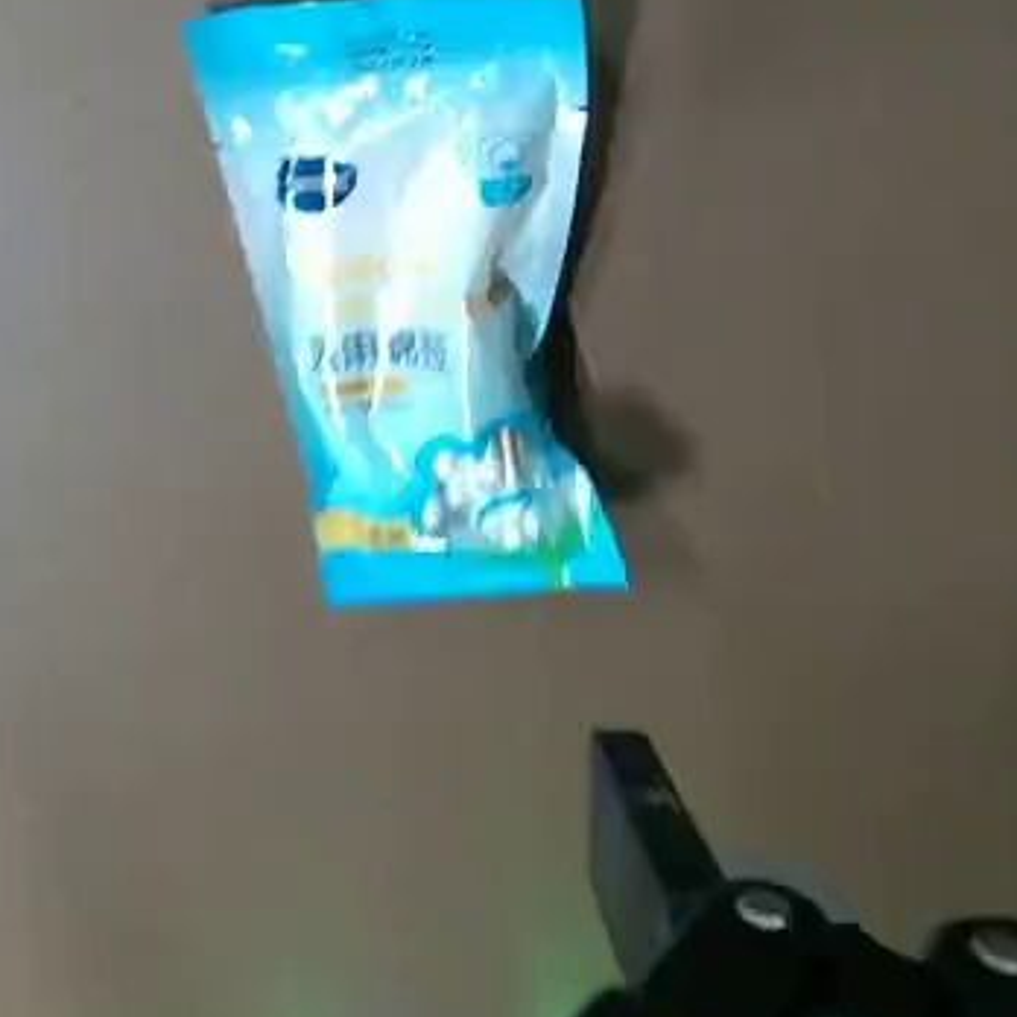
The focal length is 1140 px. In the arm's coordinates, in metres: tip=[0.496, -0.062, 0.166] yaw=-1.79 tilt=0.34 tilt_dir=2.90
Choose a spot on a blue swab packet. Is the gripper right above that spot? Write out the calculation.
Blue swab packet: pixel (419, 308)
Spot straight below the gripper: (320, 301)
Error right in the image ≈ 0.025 m
Error up in the image ≈ 0.001 m
Image right, in the arm's axes = (cos(yaw), sin(yaw)) = (cos(-1.79), sin(-1.79)) = (-0.217, -0.976)
Image up, in the arm's axes = (-sin(yaw), cos(yaw)) = (0.976, -0.217)
Move = error right × image right + error up × image up = 0.025 × (-0.217, -0.976) + 0.001 × (0.976, -0.217) = (-0.004, -0.025) m
New position = tip + move = (0.496, -0.062) + (-0.004, -0.025) = (0.492, -0.087) m
Length of the move = √((-0.004)² + (-0.025)²) = 0.025 m
Lined up (within 0.02 m)? 0.025 ≥ 0.02, so no
